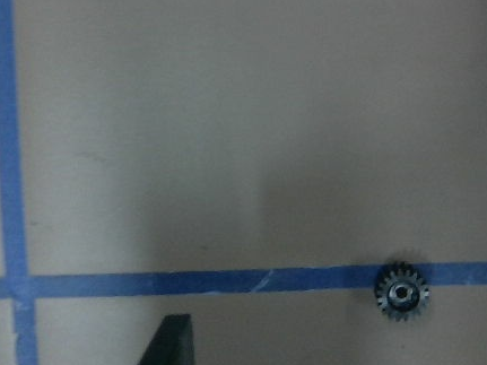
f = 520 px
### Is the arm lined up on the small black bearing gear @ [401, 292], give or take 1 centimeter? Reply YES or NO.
NO

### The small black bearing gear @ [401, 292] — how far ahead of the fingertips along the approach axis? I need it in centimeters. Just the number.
5.9

